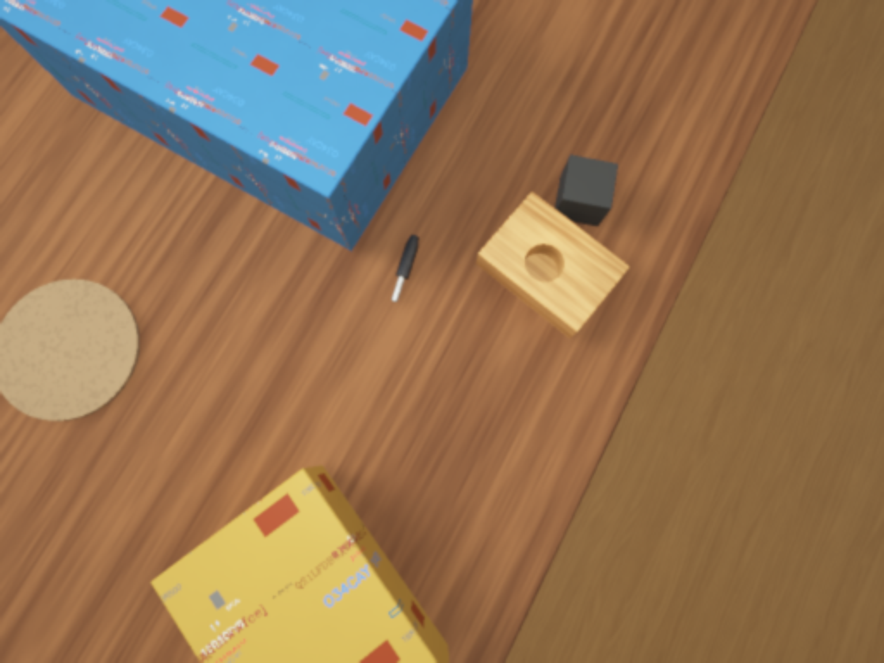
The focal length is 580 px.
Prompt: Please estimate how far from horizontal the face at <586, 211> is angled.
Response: ~88 degrees.

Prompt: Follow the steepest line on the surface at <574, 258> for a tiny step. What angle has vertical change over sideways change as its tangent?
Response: ~1 degree.

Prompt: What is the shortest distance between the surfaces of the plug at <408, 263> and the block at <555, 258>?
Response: ~1.6 inches.

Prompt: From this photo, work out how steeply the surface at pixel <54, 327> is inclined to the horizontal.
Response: ~0 degrees.

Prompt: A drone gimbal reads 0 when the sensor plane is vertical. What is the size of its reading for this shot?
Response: ~79 degrees.

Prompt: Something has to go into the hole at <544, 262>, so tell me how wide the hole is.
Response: ~1.0 inches.

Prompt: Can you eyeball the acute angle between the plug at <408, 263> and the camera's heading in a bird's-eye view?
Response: ~13 degrees.

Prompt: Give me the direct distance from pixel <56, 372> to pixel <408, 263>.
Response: ~9.6 inches.

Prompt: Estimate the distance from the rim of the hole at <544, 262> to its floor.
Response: ~0.8 inches.

